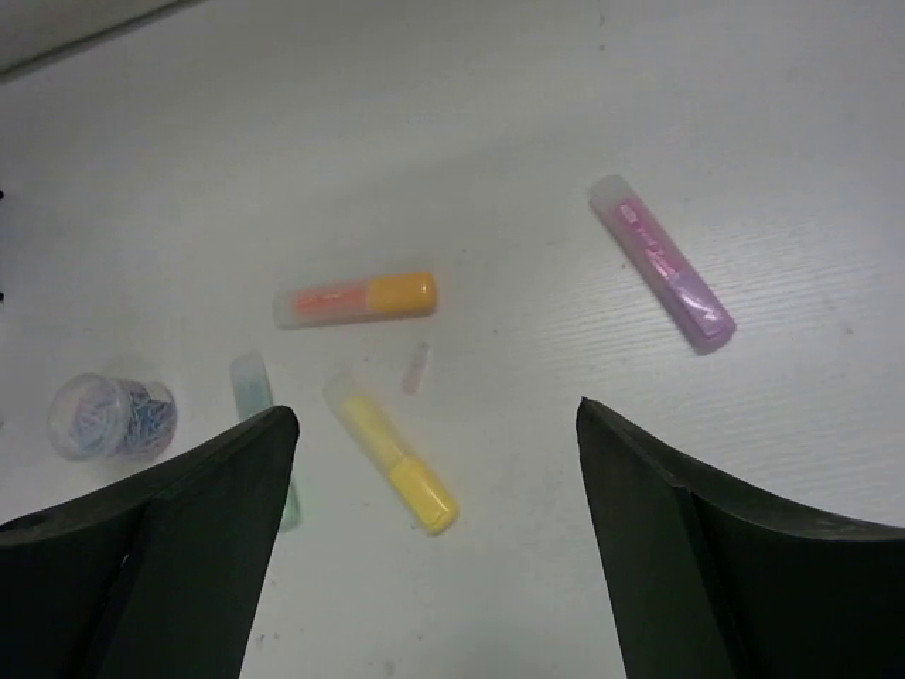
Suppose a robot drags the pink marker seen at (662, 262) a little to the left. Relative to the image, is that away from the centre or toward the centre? Toward the centre
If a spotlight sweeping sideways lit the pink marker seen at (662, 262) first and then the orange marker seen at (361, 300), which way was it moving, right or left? Left
